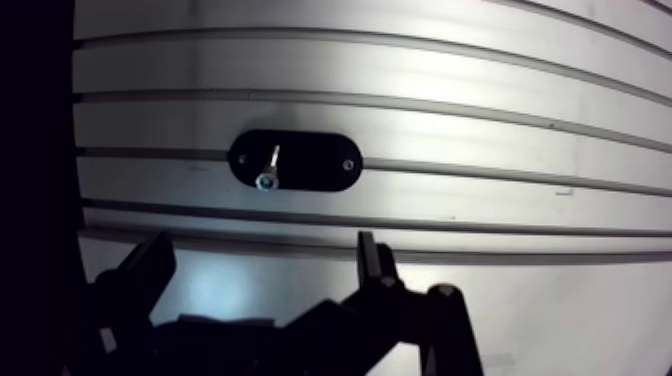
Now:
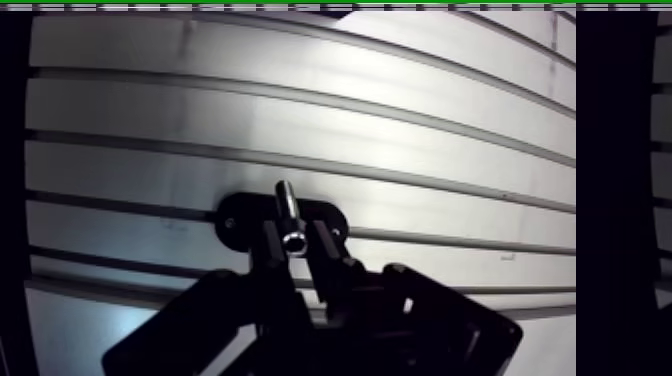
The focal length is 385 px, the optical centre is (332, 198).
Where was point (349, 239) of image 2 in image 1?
[365, 170]
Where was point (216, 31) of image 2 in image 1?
out of view
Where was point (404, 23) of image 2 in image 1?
out of view
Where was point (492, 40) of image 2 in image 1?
out of view
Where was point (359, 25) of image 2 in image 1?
out of view
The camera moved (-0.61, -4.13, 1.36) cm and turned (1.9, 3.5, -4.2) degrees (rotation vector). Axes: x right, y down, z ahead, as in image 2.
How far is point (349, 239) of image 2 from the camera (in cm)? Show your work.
Match in image 1: (365, 170)
Lens distortion: small
Corrected for the turn = (365, 170) rotated by (-1.9, -3.5, 4.2) degrees = (343, 184)
Shift in y = 184 - 239 = -55 px
Pixels from centre = 184 - 198 = -14 px
Depth = (focal length * move down - pixels from centre * move ahead) / shift = (385 * (-4.13) - (-14) * 1.36) / (-55) = (-1590.05 - (-19.04)) / (-55) = -1571.01 / (-55) = 28.6 cm
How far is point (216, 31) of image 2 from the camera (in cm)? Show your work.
Match in image 1: out of view, so can't triangulate
Estimated depth ≈ 22.8 cm
